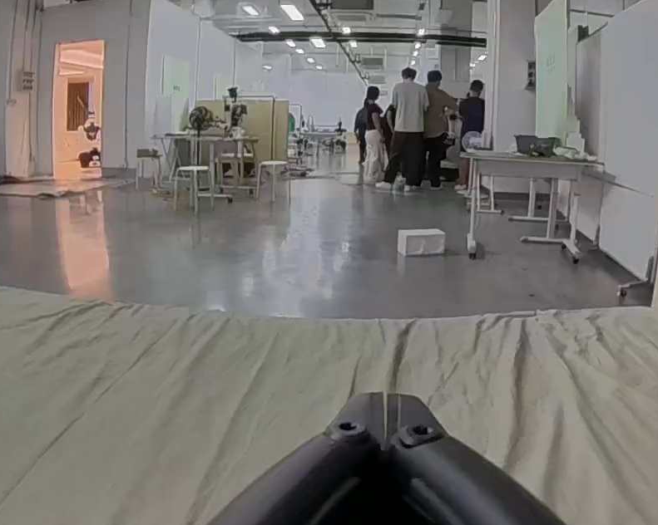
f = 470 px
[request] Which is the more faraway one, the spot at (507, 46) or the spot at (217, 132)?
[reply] The spot at (217, 132), by depth.
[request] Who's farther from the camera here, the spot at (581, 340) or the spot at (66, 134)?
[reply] The spot at (66, 134) is more distant.
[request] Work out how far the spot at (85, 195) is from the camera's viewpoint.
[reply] 18.7 feet from the camera.
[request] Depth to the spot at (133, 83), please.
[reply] Around 21.5 feet.
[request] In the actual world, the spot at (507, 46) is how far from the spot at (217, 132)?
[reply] Looks like 13.3 feet.
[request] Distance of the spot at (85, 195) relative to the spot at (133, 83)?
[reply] 6.7 feet or so.
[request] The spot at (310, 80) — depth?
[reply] The spot at (310, 80) sits about 23.4 feet away.
